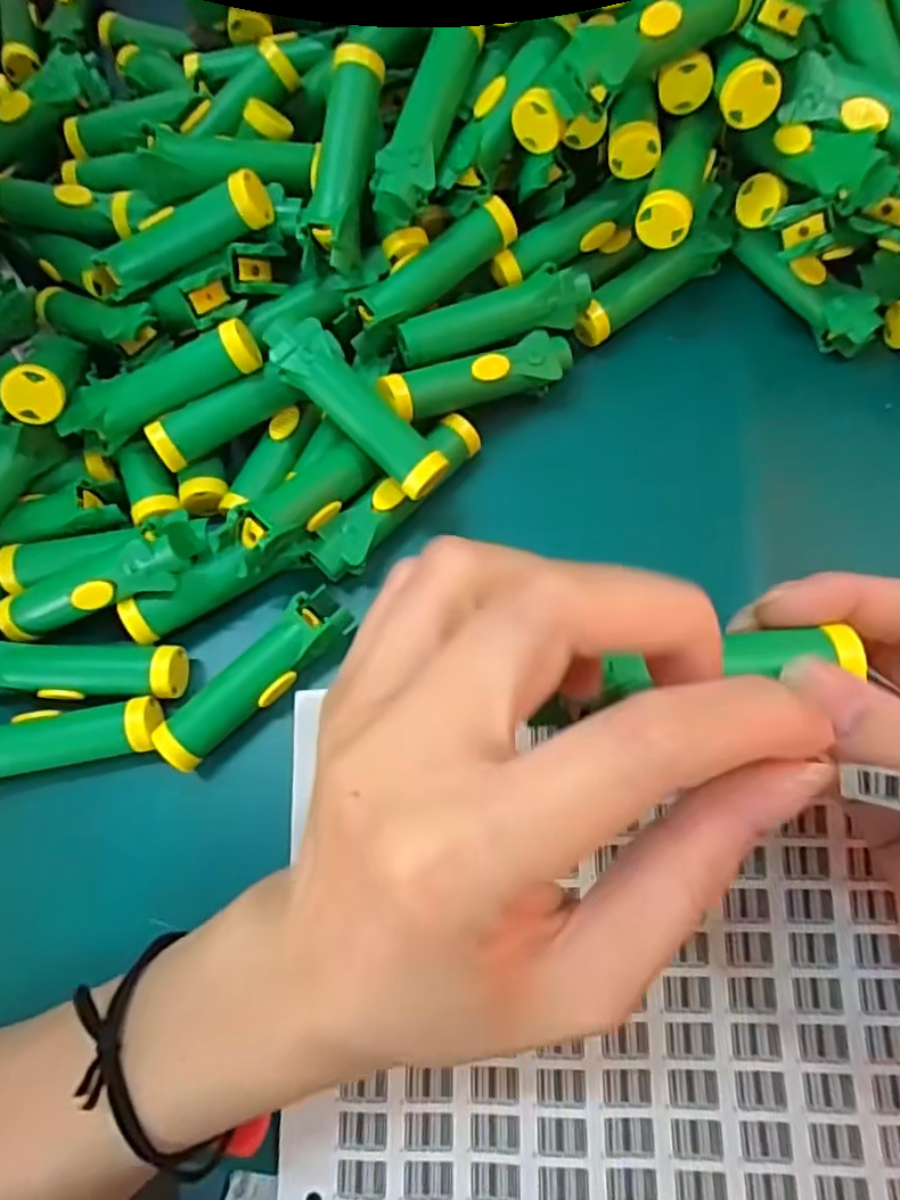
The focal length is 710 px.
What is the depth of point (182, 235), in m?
0.272
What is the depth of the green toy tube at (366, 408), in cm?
26.2
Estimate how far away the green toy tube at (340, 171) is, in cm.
27.1
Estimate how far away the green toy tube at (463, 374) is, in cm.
28.3
